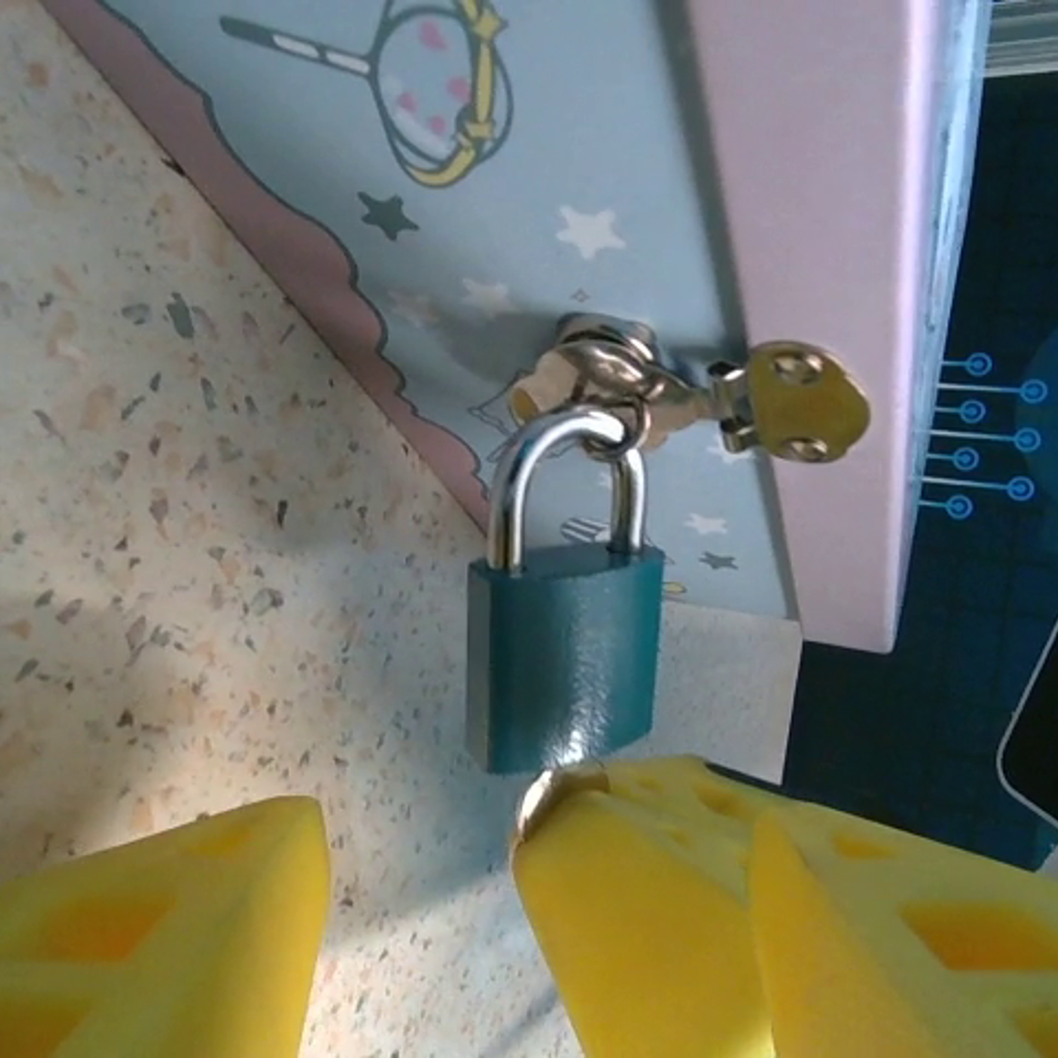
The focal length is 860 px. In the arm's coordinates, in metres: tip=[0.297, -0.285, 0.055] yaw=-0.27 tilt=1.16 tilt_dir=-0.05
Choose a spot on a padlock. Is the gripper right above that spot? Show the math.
Padlock: pixel (565, 651)
Going straight down, the gripper lands at: (225, 753)
Gap right in the image ≈ 0.010 m
Gap up in the image ≈ 0.018 m
Image right, in the arm's axes = (cos(yaw), sin(yaw)) = (cos(-0.27), sin(-0.27)) = (0.964, -0.267)
Image up, in the arm's axes = (-sin(yaw), cos(yaw)) = (0.267, 0.964)
Move = gap right * image right + gap up * image up = 0.010 * (0.964, -0.267) + 0.018 * (0.267, 0.964) = (0.014, 0.015) m
New position = tip + move = (0.297, -0.285) + (0.014, 0.015) = (0.311, -0.270) m
Length of the move = sqrt(0.014^2 + 0.015^2) = 0.021 m
Lined up (within 0.02 m)? 0.021 >= 0.02, so no
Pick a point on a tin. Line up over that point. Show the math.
Tin: pixel (547, 133)
Going straight down, the gripper lands at: (225, 753)
Gap right in the image ≈ -0.003 m
Gap up in the image ≈ 0.071 m
Image right, in the arm's axes = (cos(yaw), sin(yaw)) = (cos(-0.27), sin(-0.27)) = (0.964, -0.267)
Image up, in the arm's axes = (-sin(yaw), cos(yaw)) = (0.267, 0.964)
Move = gap right * image right + gap up * image up = -0.003 * (0.964, -0.267) + 0.071 * (0.267, 0.964) = (0.016, 0.069) m
New position = tip + move = (0.297, -0.285) + (0.016, 0.069) = (0.313, -0.216) m
Length of the move = sqrt(0.016^2 + 0.069^2) = 0.071 m
Lined up already (within 0.02 m)? 0.071 >= 0.02, so no
